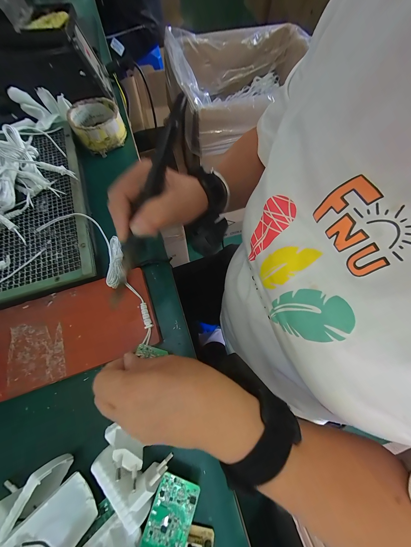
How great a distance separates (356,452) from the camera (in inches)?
6.63

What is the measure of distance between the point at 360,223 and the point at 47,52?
0.468 metres

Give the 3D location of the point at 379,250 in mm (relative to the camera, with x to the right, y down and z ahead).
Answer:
(107, -14, 128)

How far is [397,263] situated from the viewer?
12.0 cm

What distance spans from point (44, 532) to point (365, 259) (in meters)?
0.298

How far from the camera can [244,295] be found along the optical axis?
269 mm

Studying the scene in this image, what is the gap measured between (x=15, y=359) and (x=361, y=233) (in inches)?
13.47

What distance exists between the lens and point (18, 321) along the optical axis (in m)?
0.243

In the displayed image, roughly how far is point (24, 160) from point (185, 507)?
433mm

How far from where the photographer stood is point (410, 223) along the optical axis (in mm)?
115

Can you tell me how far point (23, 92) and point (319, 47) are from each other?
398mm

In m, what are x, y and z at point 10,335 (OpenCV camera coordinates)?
(-0.222, 0.070, 0.236)

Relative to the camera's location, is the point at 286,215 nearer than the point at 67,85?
Yes

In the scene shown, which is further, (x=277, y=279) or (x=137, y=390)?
(x=277, y=279)

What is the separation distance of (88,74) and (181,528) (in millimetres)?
563

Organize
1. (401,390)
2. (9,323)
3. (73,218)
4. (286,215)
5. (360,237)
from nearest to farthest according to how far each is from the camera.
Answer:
1. (401,390)
2. (360,237)
3. (286,215)
4. (9,323)
5. (73,218)

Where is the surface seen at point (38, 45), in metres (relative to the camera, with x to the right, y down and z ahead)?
(-0.238, -0.326, 0.297)

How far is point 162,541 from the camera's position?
0.170 metres

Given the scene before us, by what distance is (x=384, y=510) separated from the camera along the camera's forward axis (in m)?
0.141

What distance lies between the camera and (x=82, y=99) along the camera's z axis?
0.348 meters

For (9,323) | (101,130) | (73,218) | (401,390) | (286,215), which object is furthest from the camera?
(101,130)

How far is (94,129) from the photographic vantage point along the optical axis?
325 millimetres

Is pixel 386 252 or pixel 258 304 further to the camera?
pixel 258 304
